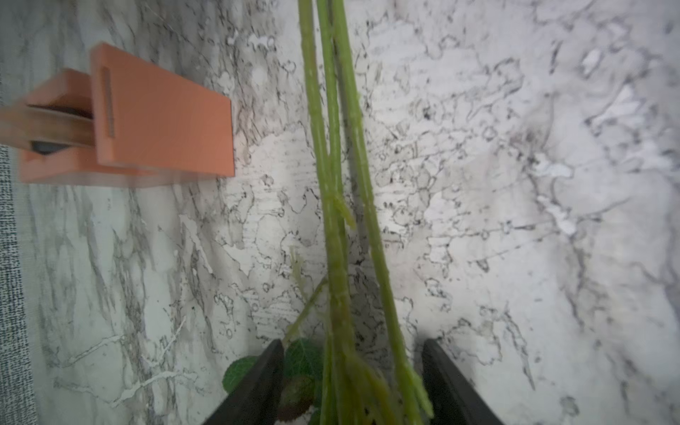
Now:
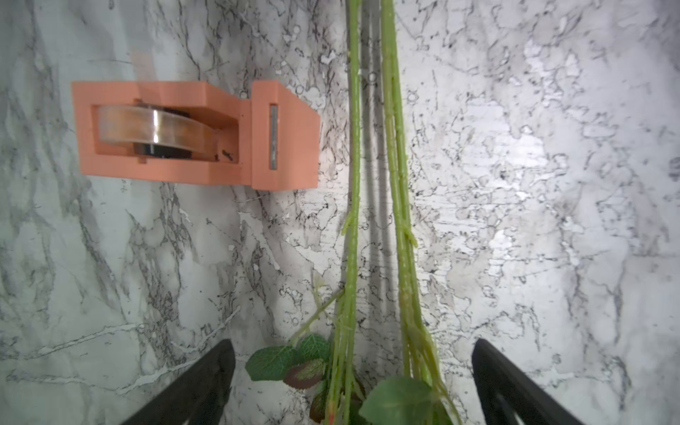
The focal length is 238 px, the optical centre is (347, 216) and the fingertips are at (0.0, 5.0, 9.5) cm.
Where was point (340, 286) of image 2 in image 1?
[265, 289]
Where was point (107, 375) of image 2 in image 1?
[104, 386]
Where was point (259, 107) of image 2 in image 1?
[95, 76]
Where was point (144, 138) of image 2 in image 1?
[20, 136]
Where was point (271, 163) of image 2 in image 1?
[107, 131]
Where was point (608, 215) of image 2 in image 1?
[613, 137]
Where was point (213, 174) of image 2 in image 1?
[80, 160]
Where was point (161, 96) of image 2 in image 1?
[41, 94]
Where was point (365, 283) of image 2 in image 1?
[288, 284]
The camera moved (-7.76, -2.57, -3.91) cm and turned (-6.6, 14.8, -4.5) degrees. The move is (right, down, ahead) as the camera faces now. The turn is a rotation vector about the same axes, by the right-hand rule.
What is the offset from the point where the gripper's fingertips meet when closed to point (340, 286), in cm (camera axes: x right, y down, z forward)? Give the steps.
In image 1: (265, 289)
Lens distortion: small
Corrected for the turn = (265, 289) rotated by (6.6, -14.8, 4.5) degrees = (186, 258)
Shift in x = 186 - 340 = -154 px
Pixels from centre = 186 - 347 = -161 px
Depth = (focal length * move right - pixels from centre * move ahead) / shift = (238 * (-7.76) - (-161) * (-3.91)) / (-154) = (-1846.88 - 629.51) / (-154) = -2476.39 / (-154) = 16.1 cm
Right of the camera ≈ -0.5 cm
Down from the camera ≈ 4.4 cm
From the fingertips = (right, down, depth) - fingertips = (-0.5, 4.4, 16.1) - (0.0, 5.0, 9.5) = (-0.5, -0.6, 6.6) cm
Is that point where the fingertips would close? no
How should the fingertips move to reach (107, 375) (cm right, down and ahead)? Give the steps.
In image 1: (104, 386)
Lens distortion: small
Corrected for the turn = (104, 386) rotated by (6.6, -14.8, 4.5) degrees = (-55, 377)
Shift in x = -55 - 107 = -162 px
Pixels from centre = -55 - 347 = -402 px
Depth = (focal length * move right - pixels from centre * move ahead) / shift = (238 * (-7.76) - (-402) * (-3.91)) / (-162) = (-1846.88 - 1571.82) / (-162) = -3418.7 / (-162) = 21.1 cm
Right of the camera ≈ -21.5 cm
Down from the camera ≈ 13.1 cm
From the fingertips = (right, down, depth) - fingertips = (-21.5, 13.1, 21.1) - (0.0, 5.0, 9.5) = (-21.5, 8.1, 11.6) cm
Is that point where the fingertips would close? no
